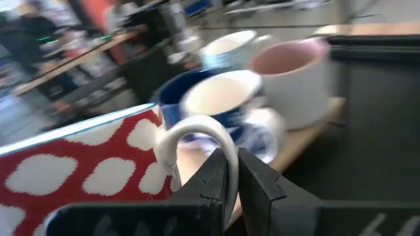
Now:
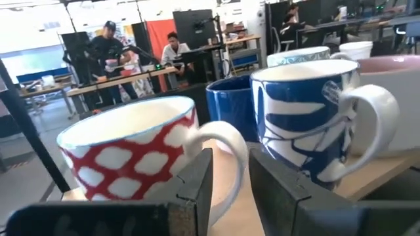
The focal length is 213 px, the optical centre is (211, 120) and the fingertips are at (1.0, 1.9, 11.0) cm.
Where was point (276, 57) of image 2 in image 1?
[211, 53]
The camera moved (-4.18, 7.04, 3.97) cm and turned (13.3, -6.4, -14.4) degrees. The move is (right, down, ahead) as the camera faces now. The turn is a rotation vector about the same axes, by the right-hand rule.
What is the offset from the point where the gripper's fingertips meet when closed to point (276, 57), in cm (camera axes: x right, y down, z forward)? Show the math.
Same point in image 1: (211, 53)
Lens distortion: small
Corrected for the turn = (211, 53) rotated by (-13.3, 6.4, 14.4) degrees = (244, 109)
Parallax in y = 109 − 57 = 52 px
Pixels from centre = 109 − 120 = -11 px
Depth = (focal length × move down − pixels from centre × move ahead) / parallax = (213 × 7.04 − (-11) × 3.97) / 52 = (1499.52 − (-43.67)) / 52 = 1543.19 / 52 = 29.7 cm
Right of the camera = (x − centre x) × depth / focal length = (276 − 211) × 29.7 / 213 = 9.1 cm
Down from the camera = (y − centre y) × depth / focal length = (57 − 120) × 29.7 / 213 = -8.8 cm
From the fingertips = (right, down, depth) − fingertips = (9.1, -8.8, 29.7) − (1.0, 1.9, 11.0) = (8.1, -10.7, 18.7) cm
Is that point where the fingertips would close? no
